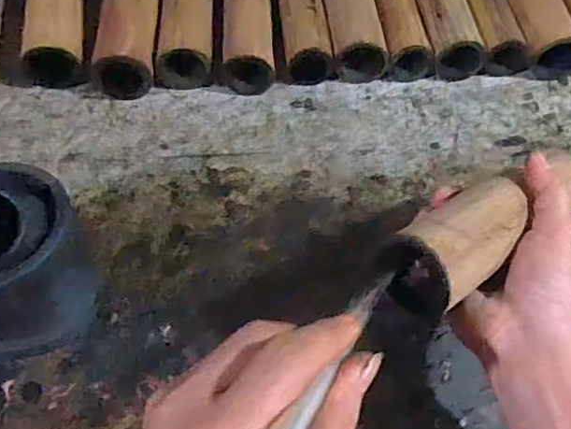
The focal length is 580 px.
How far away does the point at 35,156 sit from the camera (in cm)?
54.2

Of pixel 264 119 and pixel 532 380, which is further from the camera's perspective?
pixel 264 119

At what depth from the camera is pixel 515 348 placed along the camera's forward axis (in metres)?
0.328

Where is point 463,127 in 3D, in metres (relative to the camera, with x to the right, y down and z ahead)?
(0.179, -0.087, 0.575)

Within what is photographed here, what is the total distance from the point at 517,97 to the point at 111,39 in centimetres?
41.7

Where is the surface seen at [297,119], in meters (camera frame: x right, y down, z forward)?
(0.012, -0.095, 0.580)

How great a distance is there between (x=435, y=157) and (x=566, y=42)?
0.179 metres

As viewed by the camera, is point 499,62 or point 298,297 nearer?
point 298,297

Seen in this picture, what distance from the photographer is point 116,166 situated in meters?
0.541

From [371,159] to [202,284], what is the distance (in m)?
0.201

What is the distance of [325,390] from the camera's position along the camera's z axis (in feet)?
0.775

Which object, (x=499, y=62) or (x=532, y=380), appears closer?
(x=532, y=380)

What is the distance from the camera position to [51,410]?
411 mm

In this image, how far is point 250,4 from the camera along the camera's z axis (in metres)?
0.603

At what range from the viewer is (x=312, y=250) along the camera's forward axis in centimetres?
49.4

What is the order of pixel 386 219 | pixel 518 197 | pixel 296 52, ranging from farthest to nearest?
1. pixel 296 52
2. pixel 386 219
3. pixel 518 197

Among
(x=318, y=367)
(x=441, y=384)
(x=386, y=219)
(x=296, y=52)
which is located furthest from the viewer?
(x=296, y=52)

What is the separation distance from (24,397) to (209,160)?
0.250 m

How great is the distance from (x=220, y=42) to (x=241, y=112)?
7.8 centimetres

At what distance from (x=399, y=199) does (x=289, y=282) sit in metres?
0.131

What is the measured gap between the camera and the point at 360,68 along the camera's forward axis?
23.37 inches

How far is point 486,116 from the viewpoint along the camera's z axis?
583mm

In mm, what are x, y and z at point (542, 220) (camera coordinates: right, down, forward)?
(159, 3, 353)
